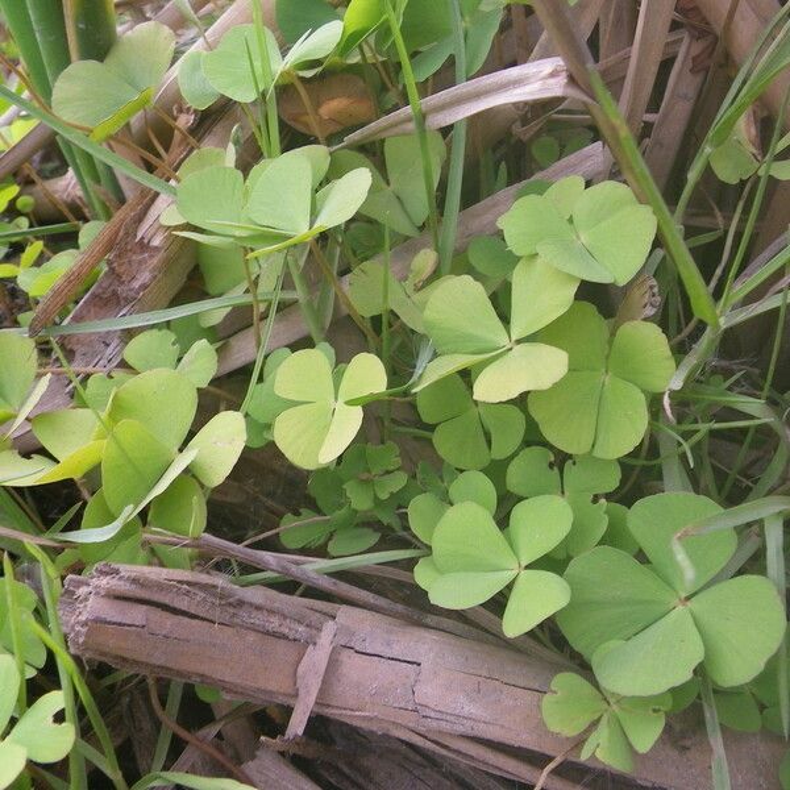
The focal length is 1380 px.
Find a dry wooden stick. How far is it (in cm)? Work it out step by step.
Position in the image: (90, 260)
Edges: (30, 333), (149, 190)
Apparent size = sqrt((149 - 30)^2 + (333 - 190)^2) = 186 px
True size: about 5.8 cm
Distance from the camera = focal length * true size / apparent size = 1380 * 5.8 / 186 = 43.0 cm
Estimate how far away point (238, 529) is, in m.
0.430
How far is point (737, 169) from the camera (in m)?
0.395
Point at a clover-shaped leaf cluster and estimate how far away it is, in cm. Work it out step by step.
Position in the image: (670, 607)
Edges: (570, 589), (784, 620)
Apparent size = sqrt((784 - 570)^2 + (620 - 589)^2) = 216 px
True size: about 5.3 cm
Distance from the camera = focal length * true size / apparent size = 1380 * 5.3 / 216 = 33.9 cm
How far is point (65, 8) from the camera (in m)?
0.437
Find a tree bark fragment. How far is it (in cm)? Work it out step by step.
Position in the image: (361, 670)
Edges: (66, 597), (772, 781)
Apparent size = sqrt((772 - 66)^2 + (781 - 597)^2) = 730 px
True size: about 18.9 cm
Distance from the camera = focal length * true size / apparent size = 1380 * 18.9 / 730 = 35.7 cm
